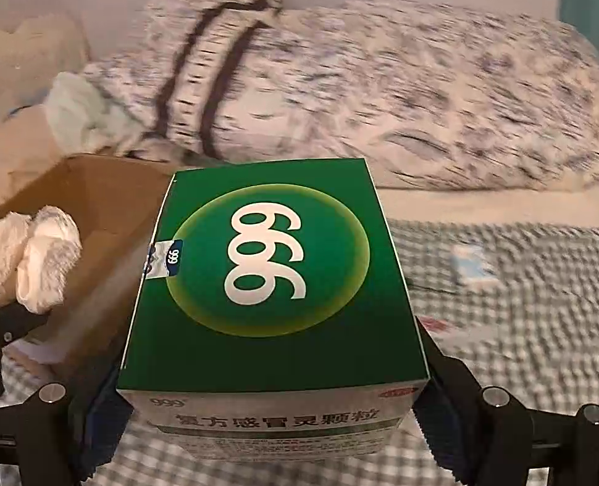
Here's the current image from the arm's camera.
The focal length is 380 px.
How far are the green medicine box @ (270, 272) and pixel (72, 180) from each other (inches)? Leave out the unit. 21.6
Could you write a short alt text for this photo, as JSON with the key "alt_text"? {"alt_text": "A green box marked 999 held between black gripper jaws above a checked cloth"}
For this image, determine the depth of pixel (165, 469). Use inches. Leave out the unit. 11.9
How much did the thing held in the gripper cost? Can't tell from the photo.
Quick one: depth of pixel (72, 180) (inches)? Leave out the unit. 20.4
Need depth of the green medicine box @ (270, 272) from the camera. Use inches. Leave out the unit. 4.1
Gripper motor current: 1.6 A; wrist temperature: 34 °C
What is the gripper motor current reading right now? 1.6 A
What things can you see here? I can see a green box marked 999, black gripper jaws, an open brown cardboard box, a fuzzy white item, patterned floral fabric and a checked cloth.
